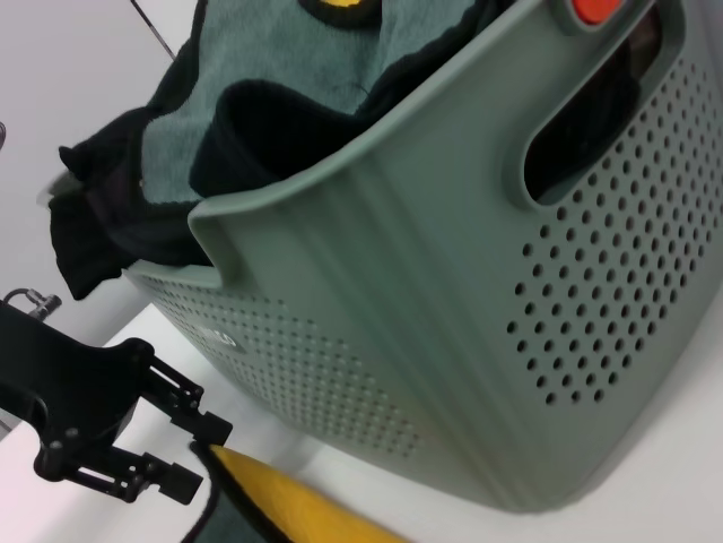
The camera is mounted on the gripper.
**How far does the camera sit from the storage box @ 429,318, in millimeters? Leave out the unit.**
243

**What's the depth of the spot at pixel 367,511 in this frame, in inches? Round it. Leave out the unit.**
16

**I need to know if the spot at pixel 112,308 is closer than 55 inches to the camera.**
Yes.

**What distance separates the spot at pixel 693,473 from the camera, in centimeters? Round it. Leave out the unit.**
32

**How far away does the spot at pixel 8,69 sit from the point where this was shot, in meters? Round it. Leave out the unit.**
0.67

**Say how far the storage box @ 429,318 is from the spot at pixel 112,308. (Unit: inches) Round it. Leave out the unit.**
24

